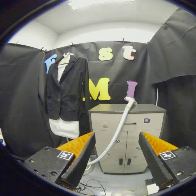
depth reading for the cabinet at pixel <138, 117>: 492 mm
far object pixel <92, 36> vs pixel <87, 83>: Pixel <92, 36>
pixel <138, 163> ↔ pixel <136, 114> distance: 569 mm
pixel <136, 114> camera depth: 494 mm
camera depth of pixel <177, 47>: 327 mm
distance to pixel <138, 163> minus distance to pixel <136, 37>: -438 mm
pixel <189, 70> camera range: 280 mm
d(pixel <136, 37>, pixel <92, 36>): 709 mm
